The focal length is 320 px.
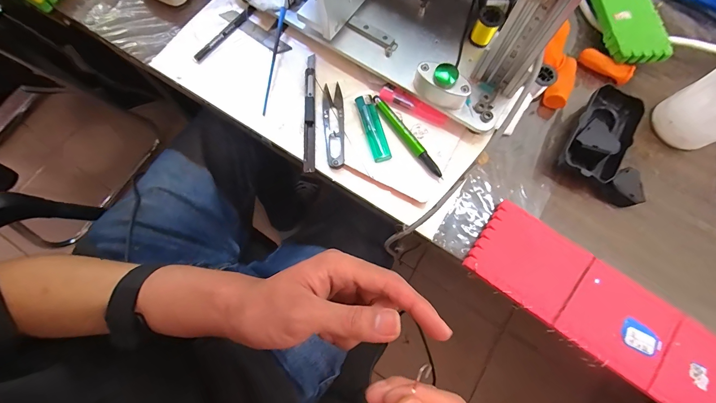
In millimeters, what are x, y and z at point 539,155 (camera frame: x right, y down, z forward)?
(198, -50, 345)

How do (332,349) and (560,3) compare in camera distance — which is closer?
(560,3)

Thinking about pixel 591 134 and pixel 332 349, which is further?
pixel 332 349

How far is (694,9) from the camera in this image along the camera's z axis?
1.283ft

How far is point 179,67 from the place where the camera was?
0.366 metres

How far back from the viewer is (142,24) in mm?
385

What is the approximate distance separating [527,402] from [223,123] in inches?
41.38

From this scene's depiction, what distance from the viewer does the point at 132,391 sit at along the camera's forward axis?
269 mm

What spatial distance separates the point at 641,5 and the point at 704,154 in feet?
0.594

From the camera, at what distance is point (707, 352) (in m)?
0.280

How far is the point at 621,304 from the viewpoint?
0.949ft

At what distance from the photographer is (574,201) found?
1.085 feet

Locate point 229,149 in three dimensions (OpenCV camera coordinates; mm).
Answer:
(-201, -82, 495)

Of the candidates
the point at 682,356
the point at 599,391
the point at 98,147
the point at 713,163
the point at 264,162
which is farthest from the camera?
the point at 98,147

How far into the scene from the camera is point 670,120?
333 mm

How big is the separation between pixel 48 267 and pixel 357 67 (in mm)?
344

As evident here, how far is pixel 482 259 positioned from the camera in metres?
0.299

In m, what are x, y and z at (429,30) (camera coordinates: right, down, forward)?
(0.082, -0.196, 0.363)

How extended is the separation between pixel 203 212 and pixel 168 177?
70 mm

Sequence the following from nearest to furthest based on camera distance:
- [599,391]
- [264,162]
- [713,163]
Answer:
[713,163], [264,162], [599,391]

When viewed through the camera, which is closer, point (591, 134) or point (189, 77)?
point (591, 134)

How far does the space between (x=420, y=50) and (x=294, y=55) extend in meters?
0.147

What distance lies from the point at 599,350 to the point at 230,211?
0.472 metres
